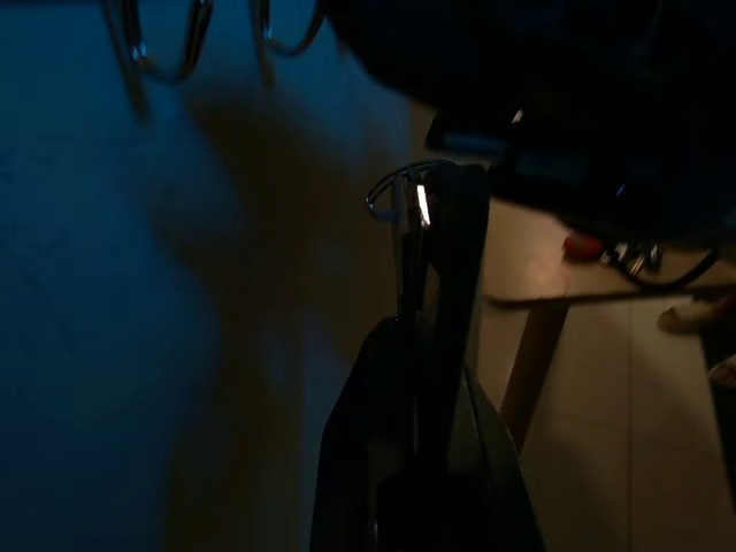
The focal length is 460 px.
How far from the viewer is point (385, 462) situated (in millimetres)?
68

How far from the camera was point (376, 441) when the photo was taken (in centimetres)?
7.0

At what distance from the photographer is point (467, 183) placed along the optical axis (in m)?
0.075

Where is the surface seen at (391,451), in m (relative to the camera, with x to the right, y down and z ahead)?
(0.003, 0.026, 0.069)

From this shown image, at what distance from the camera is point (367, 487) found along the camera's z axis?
65mm

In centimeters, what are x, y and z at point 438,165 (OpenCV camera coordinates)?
(1.2, -2.1, 8.3)

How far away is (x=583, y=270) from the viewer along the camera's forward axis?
0.469 m

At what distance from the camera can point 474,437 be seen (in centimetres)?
7.1

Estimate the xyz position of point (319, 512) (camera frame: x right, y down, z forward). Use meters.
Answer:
(-0.008, 0.033, 0.064)

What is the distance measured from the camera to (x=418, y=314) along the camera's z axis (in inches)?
3.29

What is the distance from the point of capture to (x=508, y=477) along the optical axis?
0.219 ft

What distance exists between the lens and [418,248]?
0.084 meters
